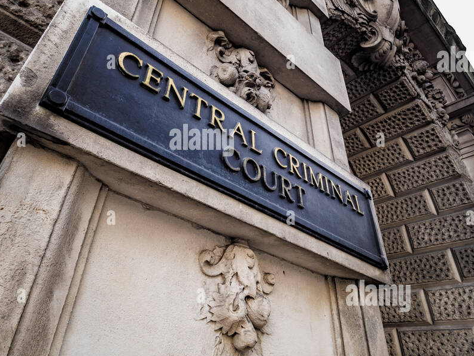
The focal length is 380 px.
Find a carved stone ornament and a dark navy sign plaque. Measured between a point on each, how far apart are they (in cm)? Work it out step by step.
Carved stone ornament: at (237, 303), depth ≈ 117.9 cm
Dark navy sign plaque: at (203, 135), depth ≈ 123.7 cm
Difference in the image plane ≈ 53.1 cm
Depth difference = 123.7 - 117.9 = 5.8 cm
Straight-line distance = √(difference in the image plane² + depth difference²) = √(53.1² + 5.8²) = 53.4 cm
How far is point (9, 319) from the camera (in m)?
0.768
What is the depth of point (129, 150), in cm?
101.5
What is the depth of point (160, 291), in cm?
109.1
